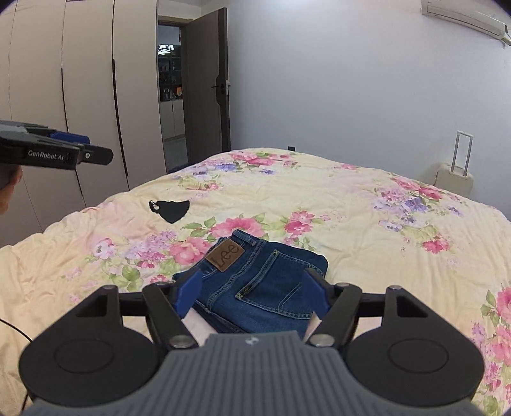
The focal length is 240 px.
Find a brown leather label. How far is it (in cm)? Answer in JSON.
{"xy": [229, 250], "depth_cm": 50.6}
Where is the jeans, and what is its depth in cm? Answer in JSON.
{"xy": [258, 295], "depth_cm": 41.9}
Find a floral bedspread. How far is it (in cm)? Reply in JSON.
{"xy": [382, 228], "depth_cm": 64.0}
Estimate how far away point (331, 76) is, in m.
1.888
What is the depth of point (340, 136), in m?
2.091
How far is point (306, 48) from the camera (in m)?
1.878
